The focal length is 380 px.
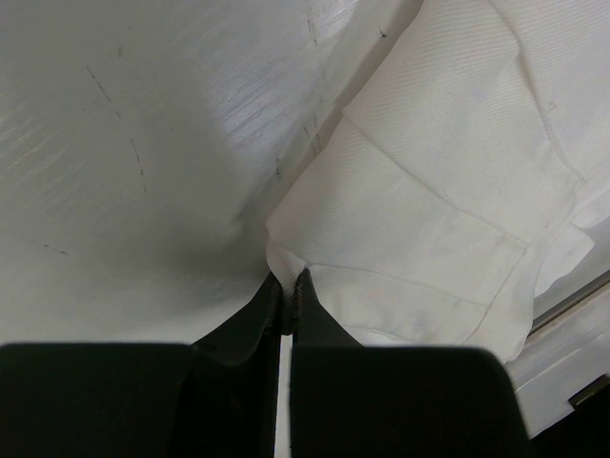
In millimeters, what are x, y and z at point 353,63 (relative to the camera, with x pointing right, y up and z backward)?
(14, 49, -107)

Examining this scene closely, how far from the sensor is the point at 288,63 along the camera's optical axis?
10.0cm

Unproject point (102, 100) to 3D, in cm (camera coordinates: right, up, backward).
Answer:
(-4.8, 3.1, -8.8)

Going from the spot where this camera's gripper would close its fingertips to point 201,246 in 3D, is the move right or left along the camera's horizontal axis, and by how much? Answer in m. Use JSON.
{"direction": "left", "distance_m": 0.029}

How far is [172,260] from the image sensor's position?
4.94 inches

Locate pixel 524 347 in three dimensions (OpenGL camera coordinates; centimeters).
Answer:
(19.2, -10.0, -32.3)

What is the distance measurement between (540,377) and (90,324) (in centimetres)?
48.2

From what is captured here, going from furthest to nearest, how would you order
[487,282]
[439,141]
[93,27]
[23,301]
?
[487,282], [439,141], [23,301], [93,27]

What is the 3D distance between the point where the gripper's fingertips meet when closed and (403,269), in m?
0.06

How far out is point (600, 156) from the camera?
0.609 ft

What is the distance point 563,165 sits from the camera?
7.00 inches

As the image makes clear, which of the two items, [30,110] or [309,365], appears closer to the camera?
[309,365]

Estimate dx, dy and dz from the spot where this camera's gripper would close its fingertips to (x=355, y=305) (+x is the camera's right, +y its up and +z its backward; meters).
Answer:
(0.030, -0.018, -0.029)

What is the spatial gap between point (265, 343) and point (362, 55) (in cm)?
8.3

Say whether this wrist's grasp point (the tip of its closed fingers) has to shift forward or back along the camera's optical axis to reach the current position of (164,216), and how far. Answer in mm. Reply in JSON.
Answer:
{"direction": "back", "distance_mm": 36}

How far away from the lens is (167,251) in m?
0.12

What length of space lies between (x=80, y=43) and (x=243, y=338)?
73mm

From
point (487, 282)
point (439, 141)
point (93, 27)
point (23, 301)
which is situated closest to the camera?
point (93, 27)

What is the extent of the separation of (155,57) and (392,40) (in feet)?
0.21

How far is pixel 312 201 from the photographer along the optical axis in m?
0.13

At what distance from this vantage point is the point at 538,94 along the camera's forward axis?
0.14 metres

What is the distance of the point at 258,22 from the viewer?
9.1cm

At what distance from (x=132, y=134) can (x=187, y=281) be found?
57 mm

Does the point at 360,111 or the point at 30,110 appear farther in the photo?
the point at 360,111

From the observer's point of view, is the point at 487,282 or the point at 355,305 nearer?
the point at 355,305

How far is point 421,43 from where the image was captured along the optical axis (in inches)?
4.31

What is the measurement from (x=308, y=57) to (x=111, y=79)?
5.0 centimetres
